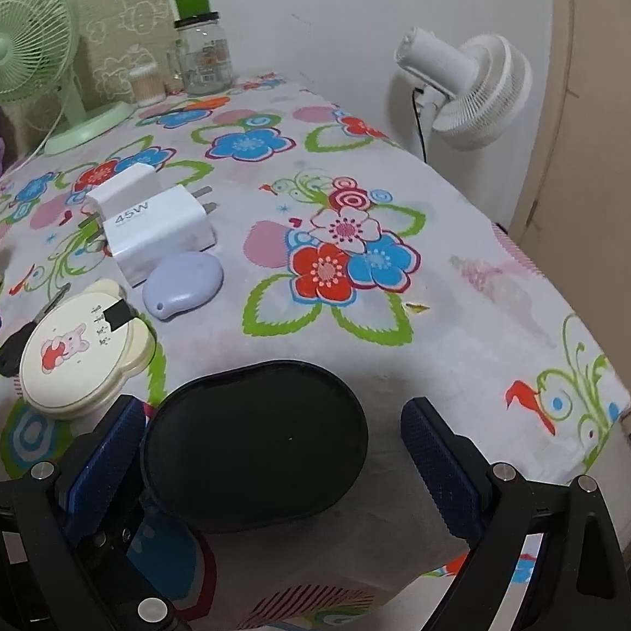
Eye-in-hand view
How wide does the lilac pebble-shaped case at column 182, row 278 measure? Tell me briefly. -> Best guess: 4.3 cm.
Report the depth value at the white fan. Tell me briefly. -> About 45.0 cm.
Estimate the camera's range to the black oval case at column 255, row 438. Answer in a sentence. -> That's 9.7 cm.
